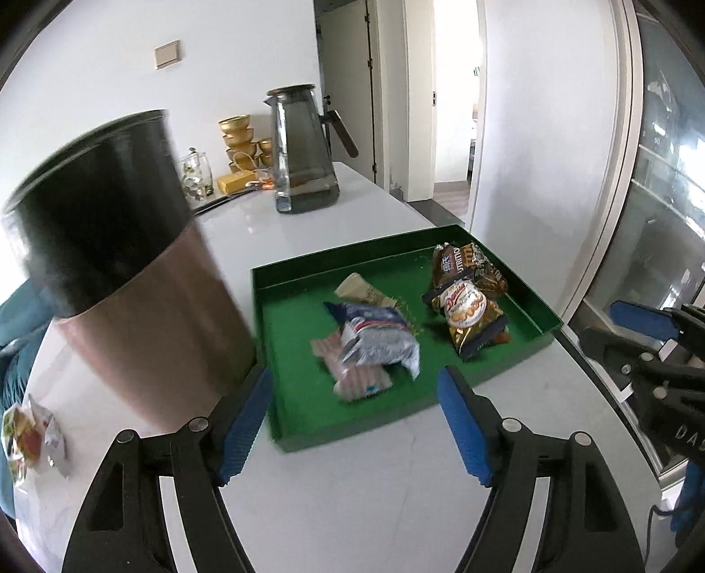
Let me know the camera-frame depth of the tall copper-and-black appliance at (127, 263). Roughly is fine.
0.10 meters
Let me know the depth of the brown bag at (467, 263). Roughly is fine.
0.29 meters
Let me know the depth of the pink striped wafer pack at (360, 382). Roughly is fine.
0.22 meters
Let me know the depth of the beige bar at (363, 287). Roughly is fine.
0.28 meters
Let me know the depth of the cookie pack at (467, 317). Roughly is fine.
0.24 meters
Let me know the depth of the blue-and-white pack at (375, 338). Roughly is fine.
0.21 meters
